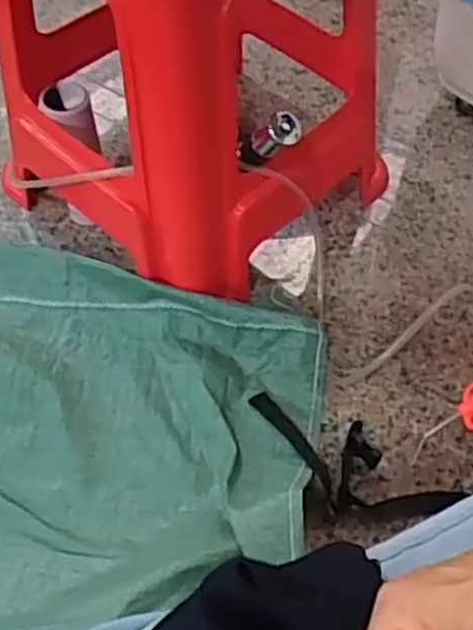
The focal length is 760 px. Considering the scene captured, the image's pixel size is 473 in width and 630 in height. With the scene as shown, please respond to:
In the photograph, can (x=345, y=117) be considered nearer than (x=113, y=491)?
No

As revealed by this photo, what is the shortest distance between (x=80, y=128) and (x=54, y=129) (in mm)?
31

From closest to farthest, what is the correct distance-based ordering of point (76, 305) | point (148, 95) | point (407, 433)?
point (148, 95) → point (407, 433) → point (76, 305)

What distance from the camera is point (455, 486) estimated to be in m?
0.851

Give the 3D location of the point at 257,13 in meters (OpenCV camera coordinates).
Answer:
(0.029, -0.421, 1.046)

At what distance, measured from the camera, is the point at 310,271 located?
1.018 m

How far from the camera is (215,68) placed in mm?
776

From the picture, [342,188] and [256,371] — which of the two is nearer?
[256,371]

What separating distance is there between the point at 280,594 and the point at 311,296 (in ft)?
2.132

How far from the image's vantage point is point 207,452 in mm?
881

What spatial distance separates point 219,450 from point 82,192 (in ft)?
1.104

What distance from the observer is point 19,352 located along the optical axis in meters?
0.941

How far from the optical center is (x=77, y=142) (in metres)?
0.889

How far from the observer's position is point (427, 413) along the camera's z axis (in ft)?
2.965

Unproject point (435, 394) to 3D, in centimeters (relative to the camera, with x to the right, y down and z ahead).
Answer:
(24.1, 9.7, 91.5)

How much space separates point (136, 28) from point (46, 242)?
396 millimetres

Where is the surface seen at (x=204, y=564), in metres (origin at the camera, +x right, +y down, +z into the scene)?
(-0.029, 0.240, 0.755)

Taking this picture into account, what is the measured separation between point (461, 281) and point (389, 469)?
0.292 m

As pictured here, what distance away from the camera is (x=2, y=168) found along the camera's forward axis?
3.673 feet

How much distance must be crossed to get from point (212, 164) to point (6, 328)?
13.19 inches

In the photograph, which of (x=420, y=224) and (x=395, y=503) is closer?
(x=395, y=503)

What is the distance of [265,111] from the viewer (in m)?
1.169

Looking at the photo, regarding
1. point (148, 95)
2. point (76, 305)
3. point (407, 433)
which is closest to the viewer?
point (148, 95)
